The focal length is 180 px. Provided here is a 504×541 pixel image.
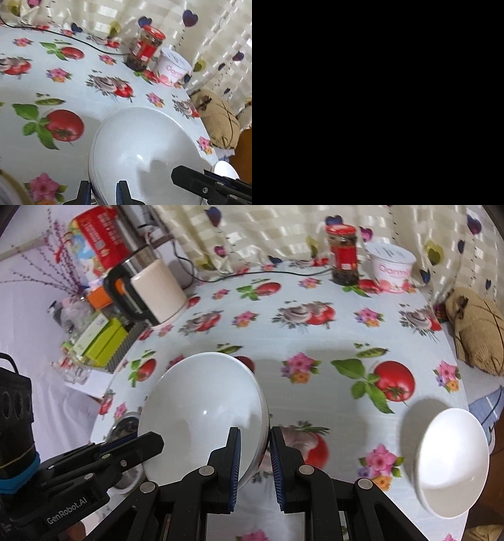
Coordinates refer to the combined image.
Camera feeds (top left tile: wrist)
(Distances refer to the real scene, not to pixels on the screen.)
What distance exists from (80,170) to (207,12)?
60.5 centimetres

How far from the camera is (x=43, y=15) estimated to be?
1.588 feet

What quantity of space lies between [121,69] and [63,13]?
10.26 inches

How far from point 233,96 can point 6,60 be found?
1.037 m

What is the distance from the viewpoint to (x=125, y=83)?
1.526ft

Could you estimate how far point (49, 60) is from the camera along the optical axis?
0.401m

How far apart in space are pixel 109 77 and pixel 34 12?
339 millimetres

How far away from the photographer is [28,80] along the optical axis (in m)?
0.324

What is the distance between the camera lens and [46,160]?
228 millimetres

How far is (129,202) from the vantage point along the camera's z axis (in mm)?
84

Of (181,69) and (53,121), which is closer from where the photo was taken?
(53,121)

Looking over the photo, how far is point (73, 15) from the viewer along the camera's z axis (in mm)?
513

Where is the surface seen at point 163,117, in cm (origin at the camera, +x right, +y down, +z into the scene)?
(3.7, 1.4, 17.5)

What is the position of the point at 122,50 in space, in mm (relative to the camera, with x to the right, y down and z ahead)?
(-8, -181, 612)

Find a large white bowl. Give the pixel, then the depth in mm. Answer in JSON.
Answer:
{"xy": [144, 160], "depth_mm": 176}

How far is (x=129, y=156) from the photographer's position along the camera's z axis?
0.169 metres

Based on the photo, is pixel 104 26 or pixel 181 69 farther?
pixel 104 26

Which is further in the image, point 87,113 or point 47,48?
point 47,48
